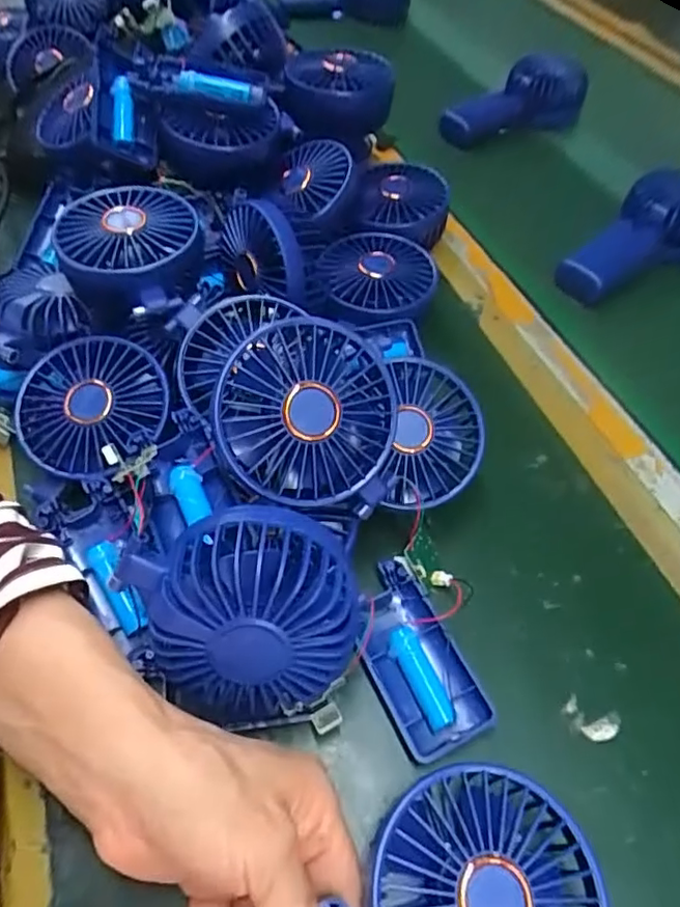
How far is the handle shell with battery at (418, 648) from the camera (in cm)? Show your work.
Endpoints: (377, 566), (476, 737)
Physical size ≈ 9.9 cm
Size in the image = √((476 − 377)² + (737 − 566)²) = 198 px
Focal length ≈ 590 px
Distance from the camera = focal length × physical size / size in the image = 590 × 9.9 / 198 = 29.5 cm
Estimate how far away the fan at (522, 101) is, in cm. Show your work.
Endpoints: (439, 117), (588, 88)
Physical size ≈ 16.1 cm
Size in the image = √((588 − 439)² + (117 − 88)²) = 152 px
Distance from the camera = focal length × physical size / size in the image = 590 × 16.1 / 152 = 62.5 cm
